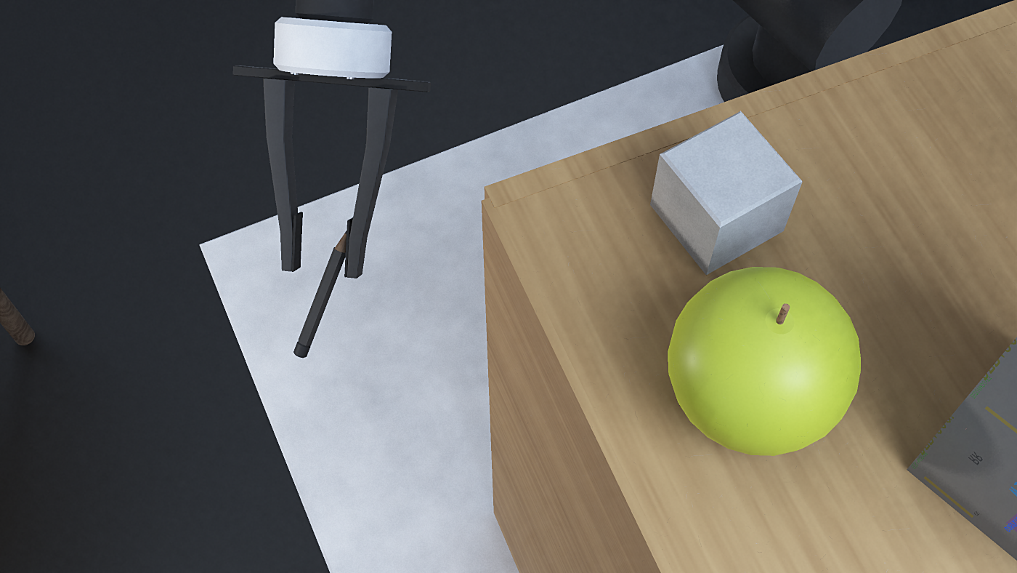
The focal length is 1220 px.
1. Looking at this photo, what's the depth of pixel (x=418, y=110)?
~189.4 cm
2. Looking at this photo, what's the depth of pixel (x=513, y=506)?
~73.4 cm
3. Looking at this photo, what's the depth of the pencil at (x=321, y=299)?
~76.4 cm
4. Looking at this photo, what's the depth of the block at (x=723, y=192)?
~44.8 cm
5. Looking at this photo, what's the depth of pixel (x=826, y=48)?
~88.9 cm
6. Looking at this photo, what's the depth of pixel (x=749, y=538)?
~42.5 cm
7. Distance from camera to pixel (x=879, y=43): does it exceed 90 cm?
yes
8. Next, the distance between the block at (x=723, y=192) and the pencil at (x=321, y=299).
~37.4 cm
